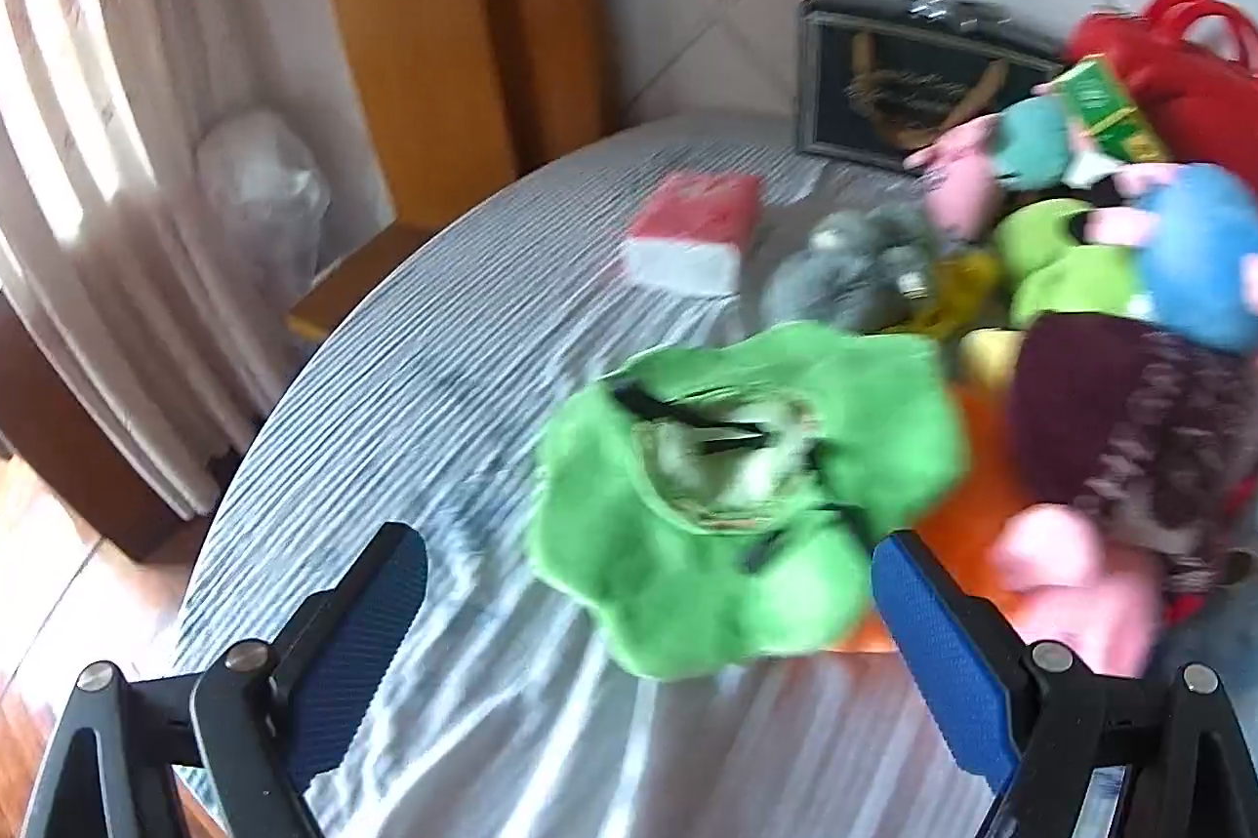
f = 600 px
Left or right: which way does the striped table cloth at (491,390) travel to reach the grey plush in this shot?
Right

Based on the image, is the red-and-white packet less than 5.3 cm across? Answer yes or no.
No

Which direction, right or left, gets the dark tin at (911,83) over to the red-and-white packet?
Left

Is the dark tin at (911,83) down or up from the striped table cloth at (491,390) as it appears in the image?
Up

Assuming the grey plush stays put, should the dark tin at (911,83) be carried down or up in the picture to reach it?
Down

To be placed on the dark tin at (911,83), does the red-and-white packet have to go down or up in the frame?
Up

